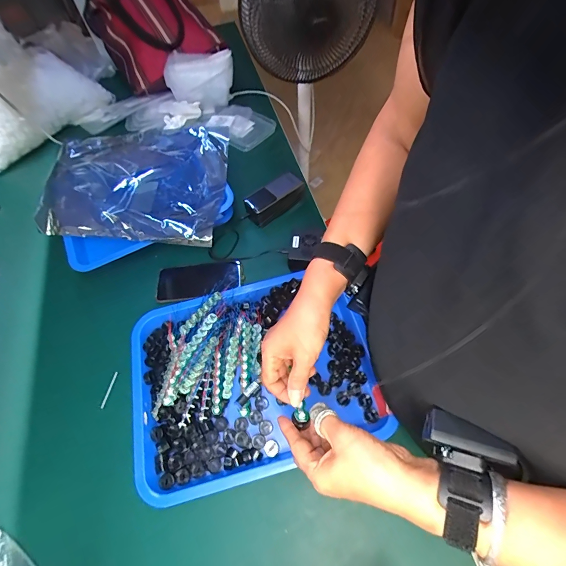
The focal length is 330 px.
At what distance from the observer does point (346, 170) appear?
1875 mm

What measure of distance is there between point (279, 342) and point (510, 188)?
0.845ft

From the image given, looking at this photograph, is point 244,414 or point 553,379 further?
point 244,414

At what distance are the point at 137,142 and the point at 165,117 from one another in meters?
0.210

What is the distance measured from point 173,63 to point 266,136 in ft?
0.878

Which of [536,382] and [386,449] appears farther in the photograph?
[386,449]

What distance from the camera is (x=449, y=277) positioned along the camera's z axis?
22.3 cm

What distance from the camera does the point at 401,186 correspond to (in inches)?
11.91

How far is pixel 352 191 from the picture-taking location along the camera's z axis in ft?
1.262

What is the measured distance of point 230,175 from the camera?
685 mm

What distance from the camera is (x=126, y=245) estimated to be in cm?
61.8

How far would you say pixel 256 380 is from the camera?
0.521 meters

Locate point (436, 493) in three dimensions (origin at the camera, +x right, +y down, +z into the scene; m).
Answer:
(0.117, 0.160, 0.253)

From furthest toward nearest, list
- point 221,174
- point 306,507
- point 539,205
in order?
point 221,174 → point 306,507 → point 539,205

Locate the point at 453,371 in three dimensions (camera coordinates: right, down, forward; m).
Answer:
(0.131, 0.068, 0.256)

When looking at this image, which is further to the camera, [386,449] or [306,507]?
[306,507]

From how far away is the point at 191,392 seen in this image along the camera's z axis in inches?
20.37

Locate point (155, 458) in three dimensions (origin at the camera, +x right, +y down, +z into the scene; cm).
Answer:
(-18.7, 25.7, 48.8)

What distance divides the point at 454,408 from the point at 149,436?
1.393 feet

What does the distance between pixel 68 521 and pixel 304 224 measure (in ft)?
2.051

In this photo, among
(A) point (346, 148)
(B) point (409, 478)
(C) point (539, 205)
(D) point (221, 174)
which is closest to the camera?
(C) point (539, 205)

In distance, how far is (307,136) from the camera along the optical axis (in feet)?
3.554

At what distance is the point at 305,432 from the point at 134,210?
512mm
